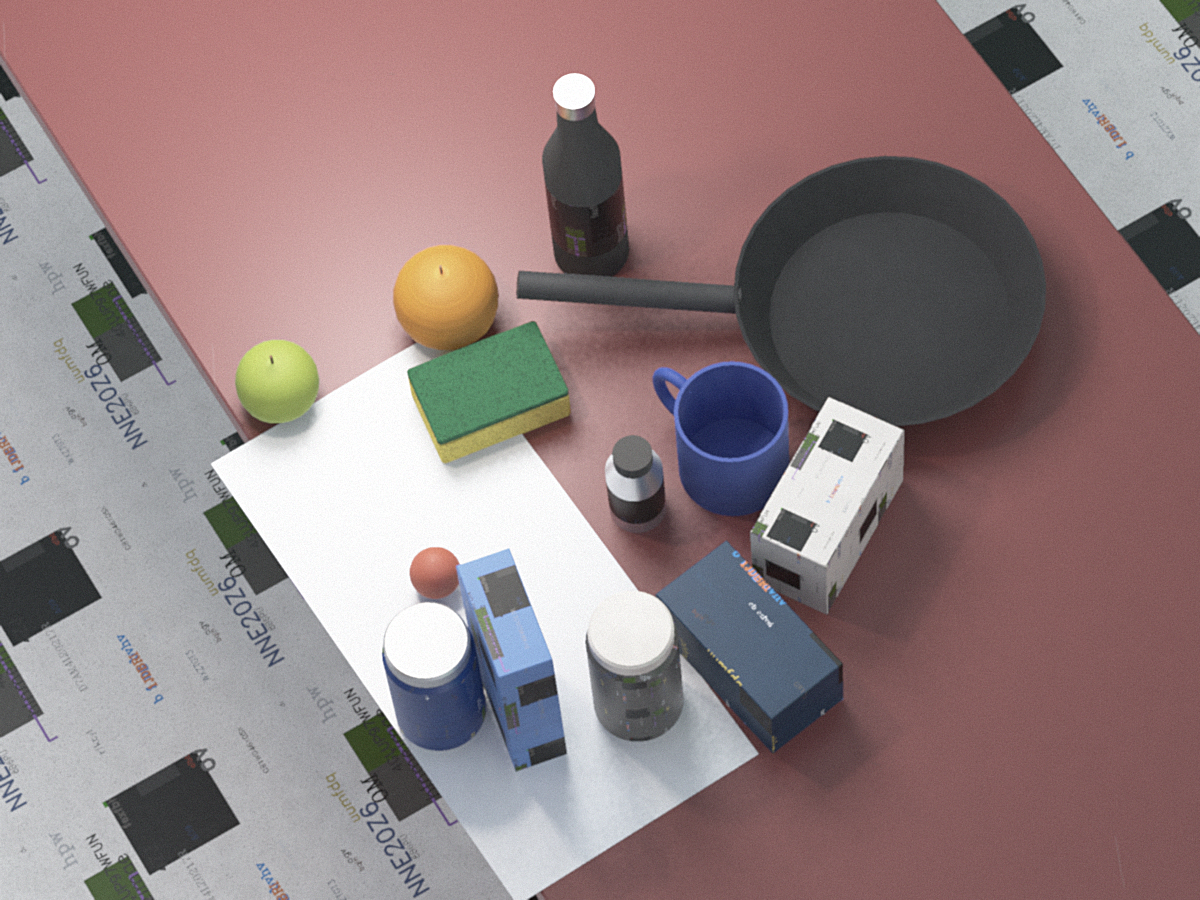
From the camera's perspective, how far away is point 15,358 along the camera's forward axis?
165.22 inches

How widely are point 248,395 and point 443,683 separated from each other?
1.076 ft

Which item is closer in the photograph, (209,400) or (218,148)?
(218,148)

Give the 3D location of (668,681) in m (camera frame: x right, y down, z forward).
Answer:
(0.050, 0.167, 3.000)

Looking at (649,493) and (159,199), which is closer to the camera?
(649,493)

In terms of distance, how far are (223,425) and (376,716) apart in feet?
1.182

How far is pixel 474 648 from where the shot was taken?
2.998 meters

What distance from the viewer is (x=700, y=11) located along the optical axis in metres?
3.372

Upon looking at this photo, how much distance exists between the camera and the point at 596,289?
3.182 meters

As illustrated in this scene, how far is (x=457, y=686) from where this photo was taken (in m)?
2.988

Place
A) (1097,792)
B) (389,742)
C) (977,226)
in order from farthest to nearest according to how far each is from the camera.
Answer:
(389,742) > (977,226) > (1097,792)

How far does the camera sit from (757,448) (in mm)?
3178

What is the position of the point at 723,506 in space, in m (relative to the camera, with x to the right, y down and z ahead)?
(0.094, 0.043, 3.143)

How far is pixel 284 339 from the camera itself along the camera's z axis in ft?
10.662

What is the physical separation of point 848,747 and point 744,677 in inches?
4.05

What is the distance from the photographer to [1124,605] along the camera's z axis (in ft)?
10.183

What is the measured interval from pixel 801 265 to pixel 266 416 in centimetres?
43.6
